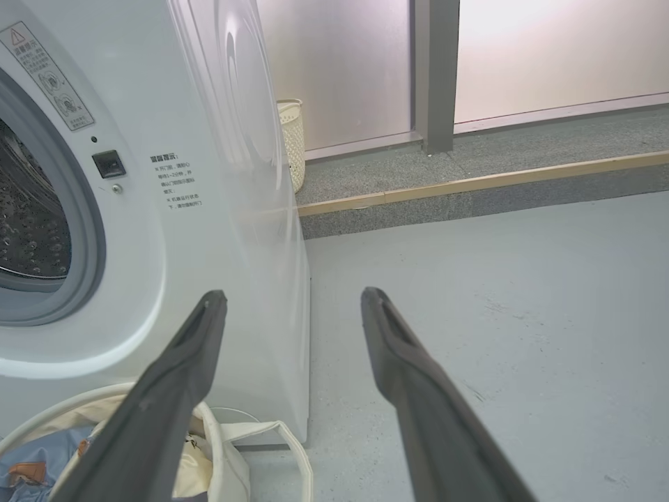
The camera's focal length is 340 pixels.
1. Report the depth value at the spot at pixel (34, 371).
About 40.4 centimetres.
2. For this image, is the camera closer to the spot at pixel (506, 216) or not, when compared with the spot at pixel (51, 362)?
Nope.
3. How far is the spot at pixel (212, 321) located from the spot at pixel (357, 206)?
About 92.0 centimetres.
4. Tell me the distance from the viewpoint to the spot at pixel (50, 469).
About 33.9 centimetres.
